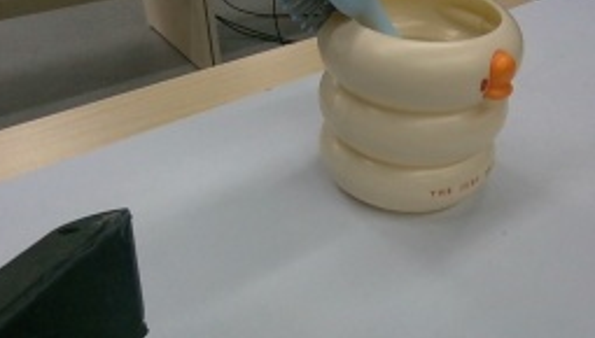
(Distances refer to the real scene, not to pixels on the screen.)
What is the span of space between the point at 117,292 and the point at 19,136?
361 millimetres

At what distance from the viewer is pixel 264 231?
0.274 meters

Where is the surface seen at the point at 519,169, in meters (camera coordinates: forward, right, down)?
(0.308, 0.140, 0.000)

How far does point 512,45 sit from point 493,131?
0.045 m

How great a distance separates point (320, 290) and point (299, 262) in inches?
0.82

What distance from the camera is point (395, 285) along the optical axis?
240mm

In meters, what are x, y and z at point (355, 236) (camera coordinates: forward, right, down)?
(0.267, 0.032, 0.036)

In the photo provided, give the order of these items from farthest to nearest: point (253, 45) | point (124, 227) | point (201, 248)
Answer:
point (253, 45)
point (201, 248)
point (124, 227)

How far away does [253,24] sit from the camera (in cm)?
221.4

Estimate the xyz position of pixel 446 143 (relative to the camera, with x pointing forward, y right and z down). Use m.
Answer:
(0.242, 0.073, -0.012)

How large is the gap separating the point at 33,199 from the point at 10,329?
26.6 cm

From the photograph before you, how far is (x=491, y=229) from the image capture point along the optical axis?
0.877ft

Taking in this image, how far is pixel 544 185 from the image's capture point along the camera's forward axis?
11.61 inches

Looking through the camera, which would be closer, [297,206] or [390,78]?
[390,78]

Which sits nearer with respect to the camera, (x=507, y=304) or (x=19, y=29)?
(x=507, y=304)

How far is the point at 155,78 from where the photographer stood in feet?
6.230

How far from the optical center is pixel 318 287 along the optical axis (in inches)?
9.49

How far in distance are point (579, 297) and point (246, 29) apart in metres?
2.073

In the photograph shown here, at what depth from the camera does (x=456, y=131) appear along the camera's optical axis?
240 millimetres

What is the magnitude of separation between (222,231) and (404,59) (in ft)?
0.429

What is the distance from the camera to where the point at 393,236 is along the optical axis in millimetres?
266

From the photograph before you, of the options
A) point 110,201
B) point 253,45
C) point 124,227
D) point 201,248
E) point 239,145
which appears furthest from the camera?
point 253,45
